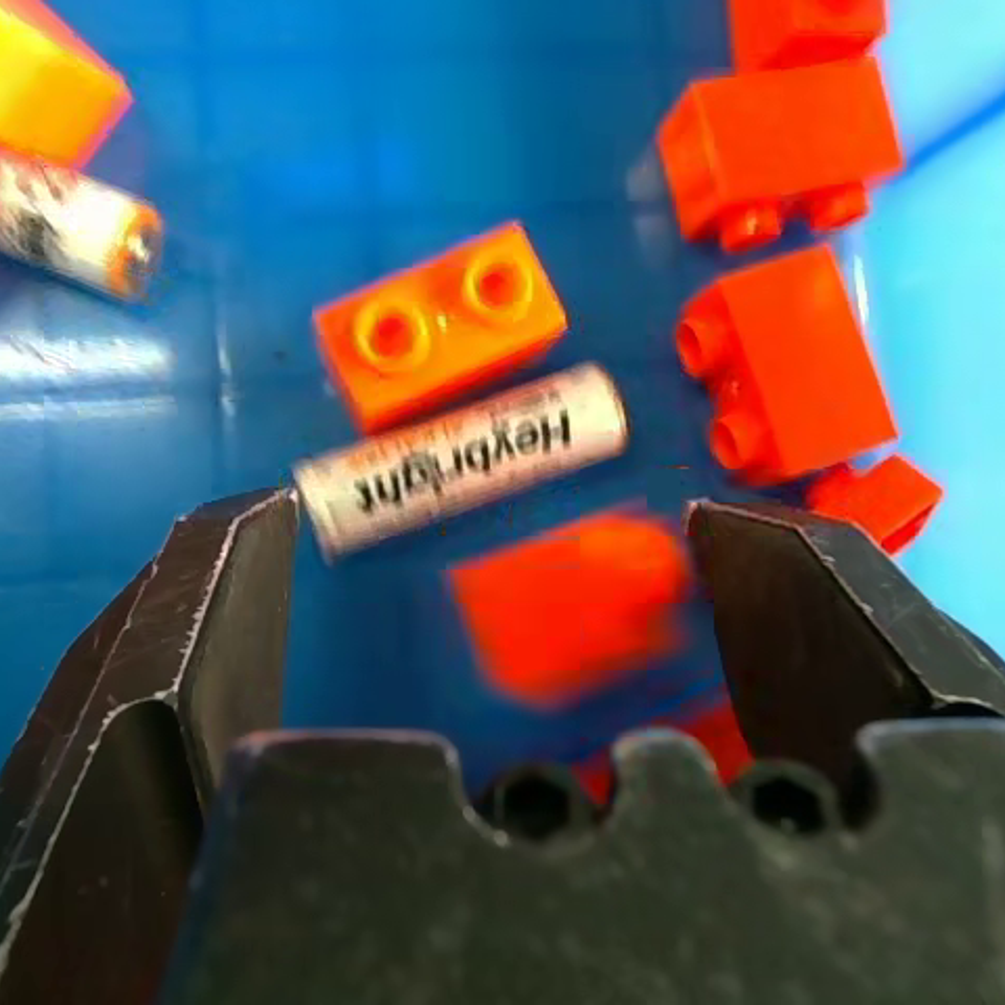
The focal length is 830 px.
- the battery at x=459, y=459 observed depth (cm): 11
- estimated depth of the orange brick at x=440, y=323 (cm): 11
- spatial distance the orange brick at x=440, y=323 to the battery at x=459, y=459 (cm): 2
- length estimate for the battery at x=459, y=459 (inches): 2
